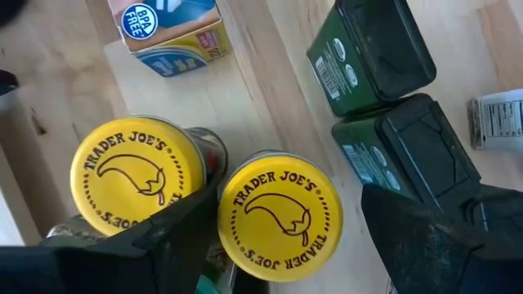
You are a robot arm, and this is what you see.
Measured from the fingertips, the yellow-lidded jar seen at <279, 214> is 11 millimetres away.
